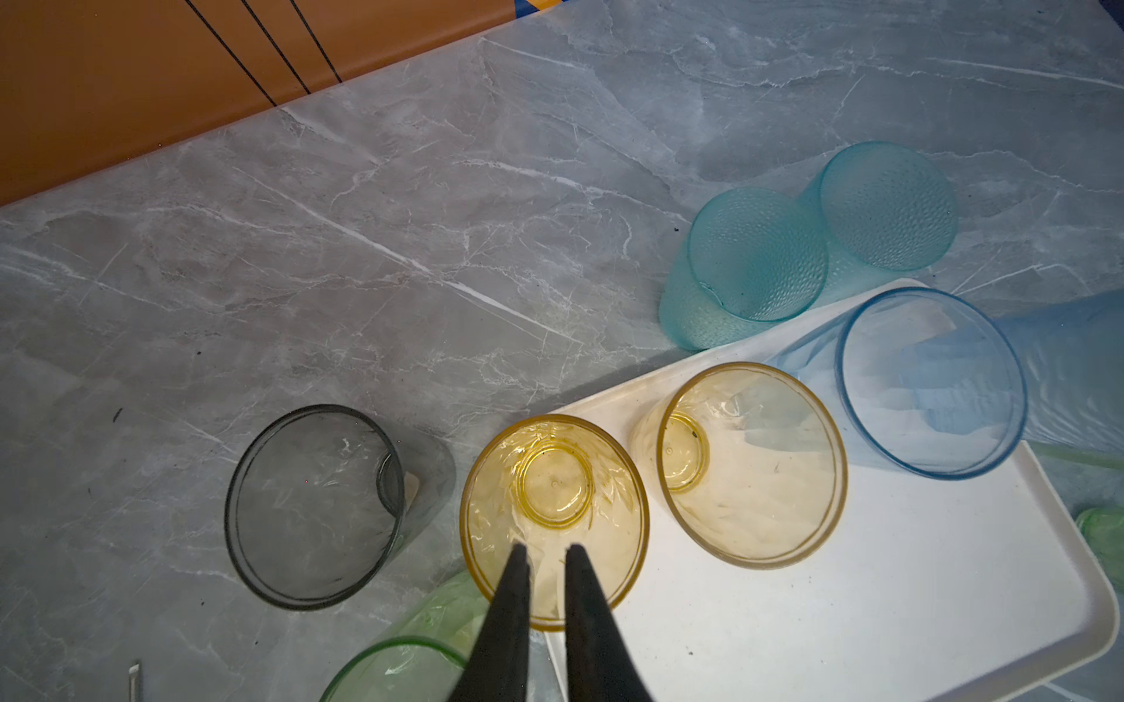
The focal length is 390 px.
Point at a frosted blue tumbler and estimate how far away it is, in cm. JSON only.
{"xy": [950, 403], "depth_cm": 20.2}
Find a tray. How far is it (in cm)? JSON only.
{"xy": [954, 598], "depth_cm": 28.4}
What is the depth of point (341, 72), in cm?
42.0
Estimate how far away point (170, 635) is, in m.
0.297
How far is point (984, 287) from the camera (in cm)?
33.5
